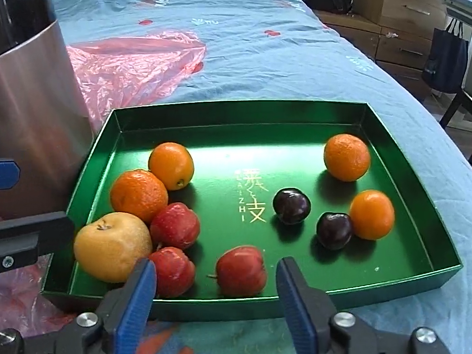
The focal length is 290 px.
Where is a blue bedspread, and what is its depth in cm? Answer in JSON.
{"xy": [247, 29], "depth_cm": 63.6}
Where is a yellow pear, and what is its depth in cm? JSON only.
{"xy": [111, 247], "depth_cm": 16.9}
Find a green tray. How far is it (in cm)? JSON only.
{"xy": [252, 137], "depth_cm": 30.3}
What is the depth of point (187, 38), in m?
0.565
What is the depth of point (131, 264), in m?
0.173
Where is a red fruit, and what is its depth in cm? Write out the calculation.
Pixel: (240, 271)
Edge pixels: (215, 279), (264, 266)
Size in pixels = √((264 - 215)² + (279 - 266)²) = 51 px
Actual size ≈ 3.2 cm
Depth = focal length × actual size / size in pixels = 290 × 3.2 / 51 = 18.2 cm
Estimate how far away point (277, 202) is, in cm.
21.8
